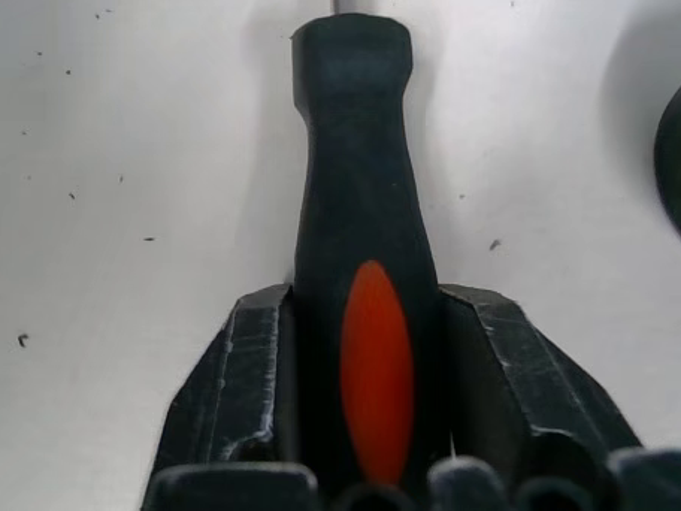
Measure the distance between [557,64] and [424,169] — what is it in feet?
0.117

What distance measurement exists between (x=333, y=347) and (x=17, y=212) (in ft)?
0.206

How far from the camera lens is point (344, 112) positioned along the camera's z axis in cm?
10.9

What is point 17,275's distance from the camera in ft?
0.336

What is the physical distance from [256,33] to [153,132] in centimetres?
2.7

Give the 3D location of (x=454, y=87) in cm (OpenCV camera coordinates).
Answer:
(2.2, -3.2, 11.4)

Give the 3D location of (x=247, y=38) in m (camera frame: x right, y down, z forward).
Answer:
(-0.018, -0.041, 0.113)

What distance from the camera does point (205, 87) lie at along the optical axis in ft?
0.364

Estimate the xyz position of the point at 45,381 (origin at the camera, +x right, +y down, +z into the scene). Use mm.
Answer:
(-51, 22, 99)

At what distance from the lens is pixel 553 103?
0.116 metres

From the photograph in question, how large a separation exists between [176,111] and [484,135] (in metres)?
0.057

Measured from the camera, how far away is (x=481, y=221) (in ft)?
0.353

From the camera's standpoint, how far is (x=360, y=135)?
0.353 feet

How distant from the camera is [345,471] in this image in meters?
0.082

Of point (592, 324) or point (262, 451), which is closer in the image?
point (262, 451)

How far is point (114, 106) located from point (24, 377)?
5.1cm

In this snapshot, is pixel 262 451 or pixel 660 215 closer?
pixel 262 451

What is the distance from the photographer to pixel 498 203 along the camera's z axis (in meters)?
0.109

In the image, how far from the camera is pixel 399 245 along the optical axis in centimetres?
10.1

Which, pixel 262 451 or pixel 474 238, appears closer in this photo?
pixel 262 451

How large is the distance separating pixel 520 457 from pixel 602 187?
0.067 m
